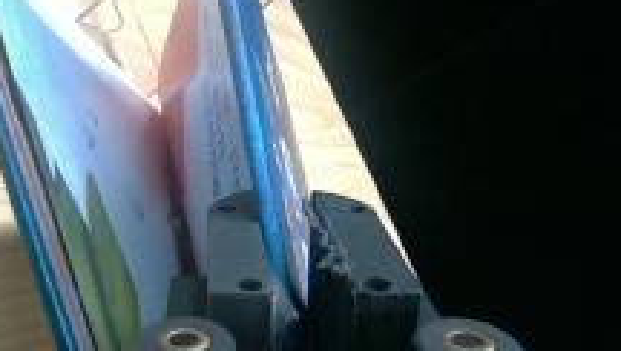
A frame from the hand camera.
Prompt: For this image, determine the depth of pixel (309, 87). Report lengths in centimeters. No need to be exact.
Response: The camera is 59 centimeters from pixel (309, 87).

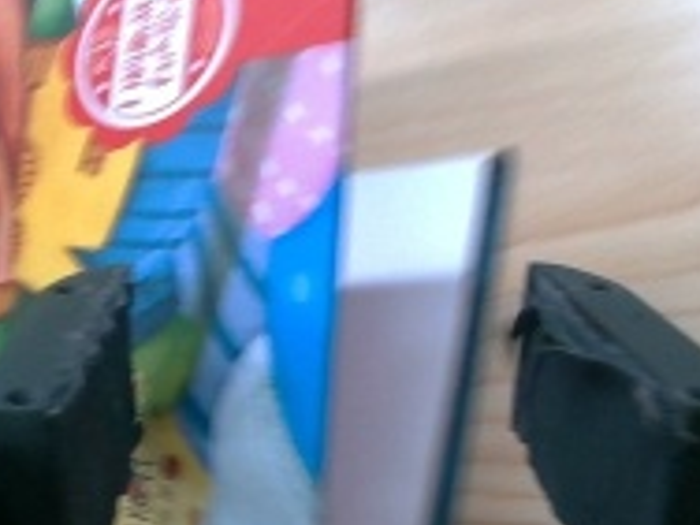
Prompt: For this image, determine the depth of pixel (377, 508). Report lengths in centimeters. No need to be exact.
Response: The camera is 15 centimeters from pixel (377, 508).

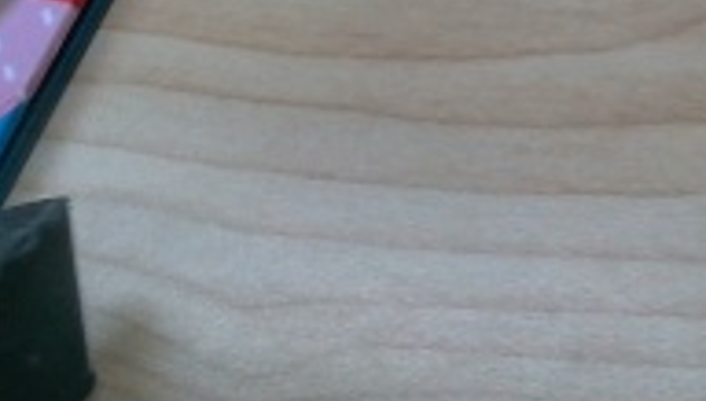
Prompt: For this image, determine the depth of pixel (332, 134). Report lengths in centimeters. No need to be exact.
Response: The camera is 11 centimeters from pixel (332, 134).

